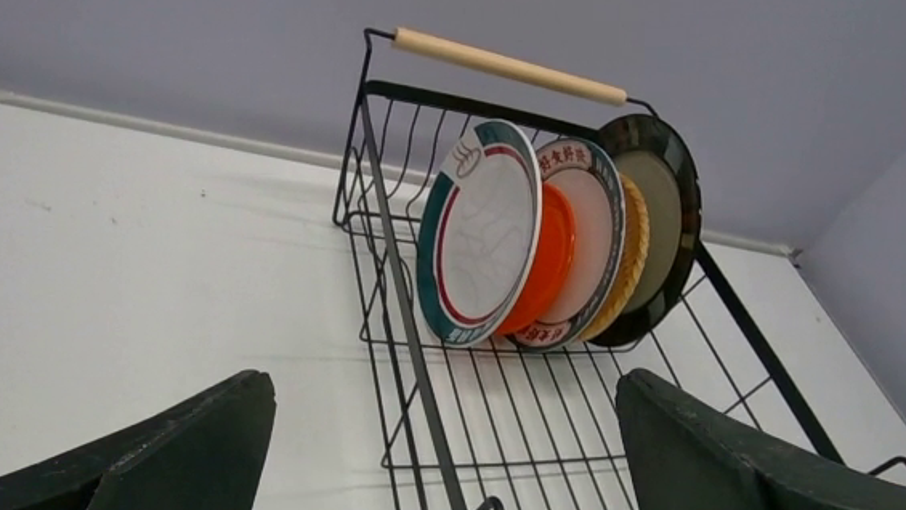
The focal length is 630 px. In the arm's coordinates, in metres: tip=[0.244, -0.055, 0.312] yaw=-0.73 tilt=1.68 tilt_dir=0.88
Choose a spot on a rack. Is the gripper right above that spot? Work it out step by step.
Rack: at (502, 459)
Spot straight below the gripper: below the picture
Offset right in the picture ≈ 0.152 m
Offset up in the picture ≈ 0.191 m
Picture right, in the arm's axes = (cos(yaw), sin(yaw)) = (cos(-0.73), sin(-0.73)) = (0.745, -0.667)
Picture up, in the arm's axes = (-sin(yaw), cos(yaw)) = (0.667, 0.745)
Move = offset right × picture right + offset up × picture up = 0.152 × (0.745, -0.667) + 0.191 × (0.667, 0.745) = (0.241, 0.041) m
Target = tip + move = (0.244, -0.055) + (0.241, 0.041) = (0.485, -0.014) m
Distance to move = √(0.241² + 0.041²) = 0.244 m
Lined up (within 0.02 m)? 0.244 ≥ 0.02, so no
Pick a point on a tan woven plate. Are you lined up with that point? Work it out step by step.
Tan woven plate: at (637, 223)
Spot straight below the gripper: below the picture
Offset right in the picture ≈ 0.218 m
Offset up in the picture ≈ 0.346 m
Picture right, in the arm's axes = (cos(yaw), sin(yaw)) = (cos(-0.73), sin(-0.73)) = (0.745, -0.667)
Picture up, in the arm's axes = (-sin(yaw), cos(yaw)) = (0.667, 0.745)
Move = offset right × picture right + offset up × picture up = 0.218 × (0.745, -0.667) + 0.346 × (0.667, 0.745) = (0.393, 0.112) m
Target = tip + move = (0.244, -0.055) + (0.393, 0.112) = (0.637, 0.057) m
Distance to move = √(0.393² + 0.112²) = 0.409 m
Lined up (within 0.02 m)? 0.409 ≥ 0.02, so no
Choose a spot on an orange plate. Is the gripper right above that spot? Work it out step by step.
Orange plate: at (555, 246)
Spot straight below the gripper: below the picture
Offset right in the picture ≈ 0.157 m
Offset up in the picture ≈ 0.332 m
Picture right, in the arm's axes = (cos(yaw), sin(yaw)) = (cos(-0.73), sin(-0.73)) = (0.745, -0.667)
Picture up, in the arm's axes = (-sin(yaw), cos(yaw)) = (0.667, 0.745)
Move = offset right × picture right + offset up × picture up = 0.157 × (0.745, -0.667) + 0.332 × (0.667, 0.745) = (0.338, 0.143) m
Target = tip + move = (0.244, -0.055) + (0.338, 0.143) = (0.582, 0.088) m
Distance to move = √(0.338² + 0.143²) = 0.367 m
Lined up (within 0.02 m)? 0.367 ≥ 0.02, so no
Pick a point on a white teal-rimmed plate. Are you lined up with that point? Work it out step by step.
White teal-rimmed plate: at (485, 206)
Spot straight below the gripper: below the picture
Offset right in the picture ≈ 0.092 m
Offset up in the picture ≈ 0.359 m
Picture right, in the arm's axes = (cos(yaw), sin(yaw)) = (cos(-0.73), sin(-0.73)) = (0.745, -0.667)
Picture up, in the arm's axes = (-sin(yaw), cos(yaw)) = (0.667, 0.745)
Move = offset right × picture right + offset up × picture up = 0.092 × (0.745, -0.667) + 0.359 × (0.667, 0.745) = (0.308, 0.206) m
Target = tip + move = (0.244, -0.055) + (0.308, 0.206) = (0.552, 0.151) m
Distance to move = √(0.308² + 0.206²) = 0.371 m
Lined up (within 0.02 m)? 0.371 ≥ 0.02, so no
